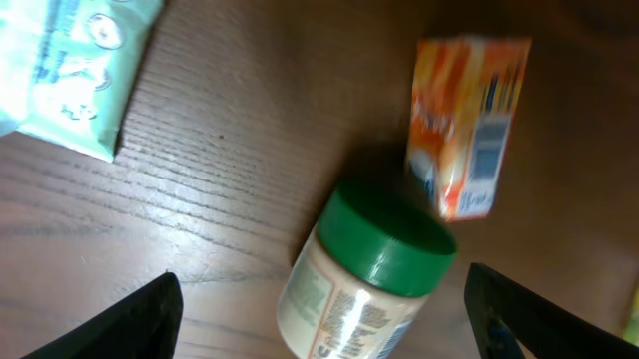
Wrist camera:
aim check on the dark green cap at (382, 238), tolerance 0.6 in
no
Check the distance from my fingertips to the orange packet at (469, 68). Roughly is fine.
10 cm
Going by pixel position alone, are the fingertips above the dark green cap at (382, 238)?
no
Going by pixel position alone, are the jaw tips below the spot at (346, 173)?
yes
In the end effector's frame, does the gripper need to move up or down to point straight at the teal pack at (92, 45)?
up
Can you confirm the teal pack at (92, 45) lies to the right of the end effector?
no
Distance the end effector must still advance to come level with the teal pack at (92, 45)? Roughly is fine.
6 cm
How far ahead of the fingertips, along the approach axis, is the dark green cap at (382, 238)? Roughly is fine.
4 cm
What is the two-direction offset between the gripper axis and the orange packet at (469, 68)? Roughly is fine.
6 cm right; 6 cm up
